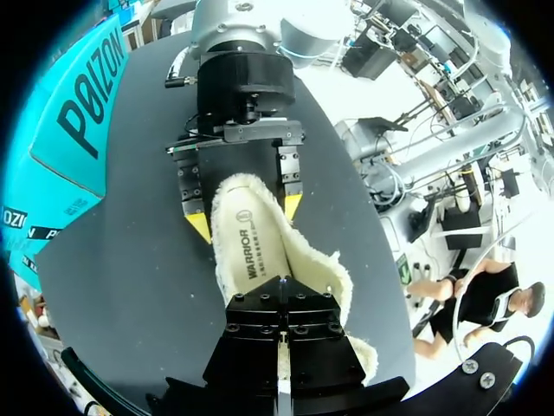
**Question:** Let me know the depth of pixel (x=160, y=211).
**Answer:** roughly 18.3 cm

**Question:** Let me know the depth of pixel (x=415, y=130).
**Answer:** roughly 160.9 cm

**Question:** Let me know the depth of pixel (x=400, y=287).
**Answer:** roughly 27.3 cm

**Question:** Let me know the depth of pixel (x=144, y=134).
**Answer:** roughly 18.7 cm

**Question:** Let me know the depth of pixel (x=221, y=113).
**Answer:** roughly 11.5 cm

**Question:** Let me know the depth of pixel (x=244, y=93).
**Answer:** roughly 9.1 cm

